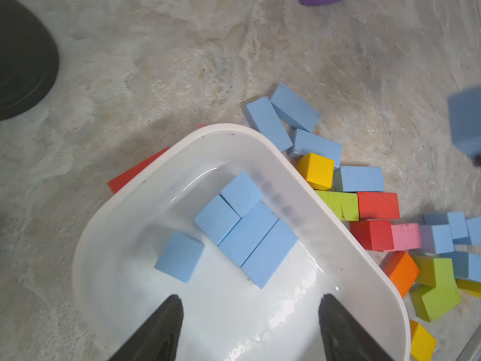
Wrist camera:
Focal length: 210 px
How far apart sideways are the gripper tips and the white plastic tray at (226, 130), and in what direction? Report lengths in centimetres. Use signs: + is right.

-1.9

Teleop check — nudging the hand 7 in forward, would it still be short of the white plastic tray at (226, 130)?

No

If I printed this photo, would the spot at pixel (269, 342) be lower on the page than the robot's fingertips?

Yes

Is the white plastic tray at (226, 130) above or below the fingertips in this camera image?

Above

